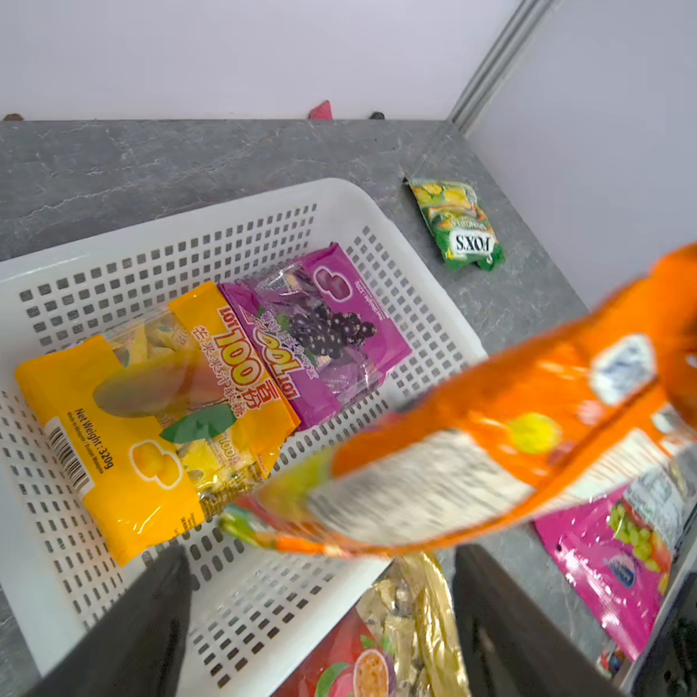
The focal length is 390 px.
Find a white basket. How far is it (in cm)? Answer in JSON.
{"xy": [20, 308], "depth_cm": 24.4}
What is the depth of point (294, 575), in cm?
26.1
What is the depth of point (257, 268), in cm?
36.0
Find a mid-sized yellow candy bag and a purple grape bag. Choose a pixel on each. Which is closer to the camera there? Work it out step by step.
Mid-sized yellow candy bag: at (163, 412), depth ≈ 26.1 cm
Purple grape bag: at (326, 337), depth ≈ 34.5 cm
Compare the depths: 26.1 < 34.5
Closer: mid-sized yellow candy bag
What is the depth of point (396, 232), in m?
0.378
